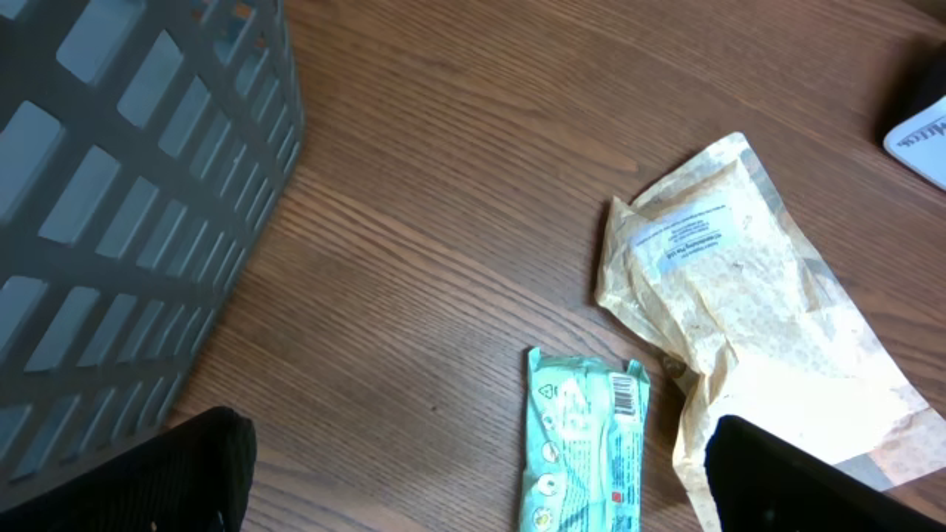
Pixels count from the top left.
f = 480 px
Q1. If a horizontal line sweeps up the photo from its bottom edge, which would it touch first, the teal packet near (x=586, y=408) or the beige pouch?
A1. the teal packet

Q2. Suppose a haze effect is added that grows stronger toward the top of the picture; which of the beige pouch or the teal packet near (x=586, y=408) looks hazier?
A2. the beige pouch

